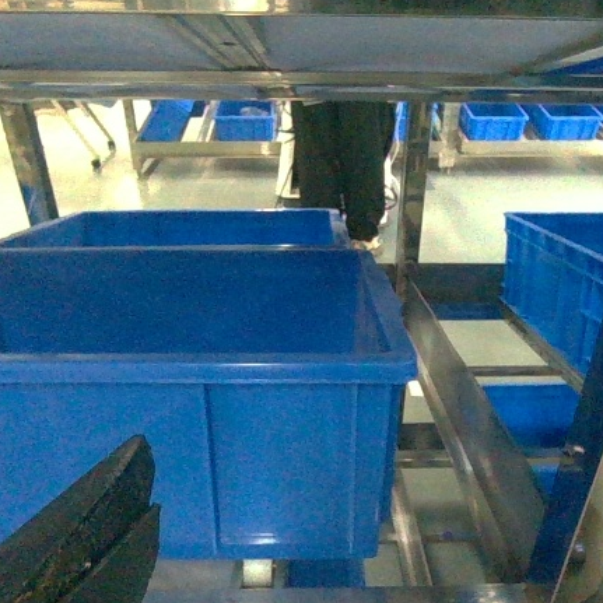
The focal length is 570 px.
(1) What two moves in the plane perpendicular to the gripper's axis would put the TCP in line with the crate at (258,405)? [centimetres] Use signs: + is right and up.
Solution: [-6.2, -17.0]
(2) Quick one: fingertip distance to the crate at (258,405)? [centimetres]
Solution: 28.1
